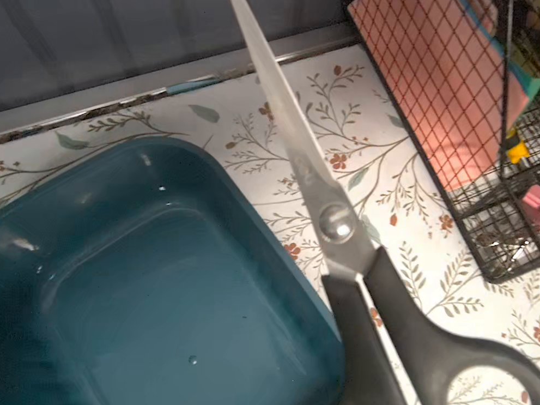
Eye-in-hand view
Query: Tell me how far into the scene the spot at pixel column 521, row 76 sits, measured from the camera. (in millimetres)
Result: Approximately 211 mm.
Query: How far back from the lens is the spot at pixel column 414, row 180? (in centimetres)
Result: Around 31.8 cm.
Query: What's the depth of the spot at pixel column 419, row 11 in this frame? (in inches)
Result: 11.2 in from the camera.
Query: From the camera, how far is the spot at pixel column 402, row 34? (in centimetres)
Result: Approximately 31.4 cm.
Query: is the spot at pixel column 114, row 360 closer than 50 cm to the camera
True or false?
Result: true
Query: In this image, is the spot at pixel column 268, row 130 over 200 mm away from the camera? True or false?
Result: true
